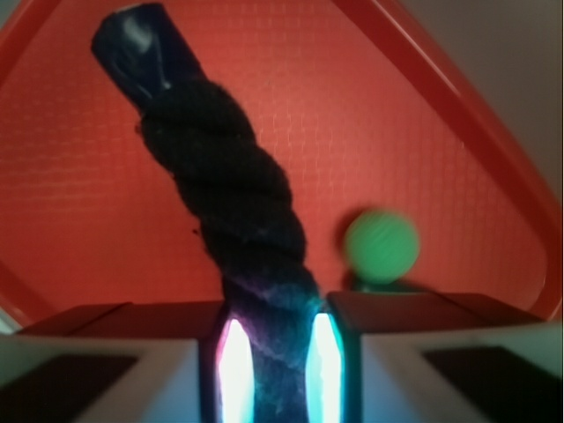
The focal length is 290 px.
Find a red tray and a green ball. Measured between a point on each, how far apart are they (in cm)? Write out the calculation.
Red tray: pixel (371, 121), depth: about 17.7 cm
Green ball: pixel (381, 240), depth: about 18.6 cm
Difference across the image: about 7.4 cm
Depth difference = 18.6 - 17.7 = 0.9 cm
Total distance = sqrt(difference across the image^2 + depth difference^2) = sqrt(7.4^2 + 0.9^2) = 7.5 cm
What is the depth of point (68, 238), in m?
0.181
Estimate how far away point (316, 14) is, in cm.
16.5
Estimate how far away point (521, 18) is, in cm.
16.8
